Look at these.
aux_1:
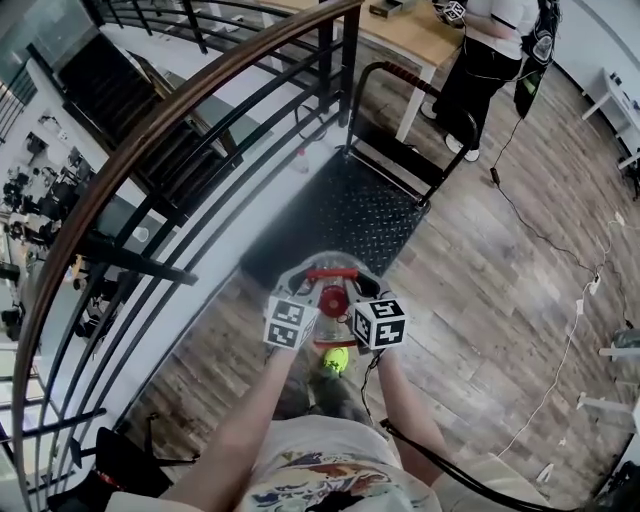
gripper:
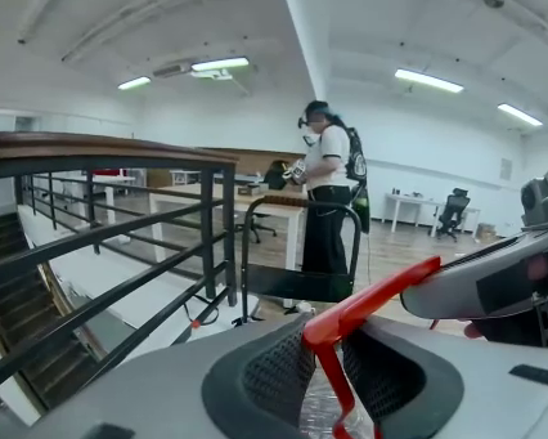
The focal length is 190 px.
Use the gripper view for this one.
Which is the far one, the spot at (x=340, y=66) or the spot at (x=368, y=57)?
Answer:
The spot at (x=340, y=66) is farther.
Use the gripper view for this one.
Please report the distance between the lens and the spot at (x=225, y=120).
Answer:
I'd say 15.1 ft.
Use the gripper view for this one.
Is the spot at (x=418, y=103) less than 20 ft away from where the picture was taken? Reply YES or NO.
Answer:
YES
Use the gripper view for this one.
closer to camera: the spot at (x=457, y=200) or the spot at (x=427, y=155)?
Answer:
The spot at (x=457, y=200) is closer.
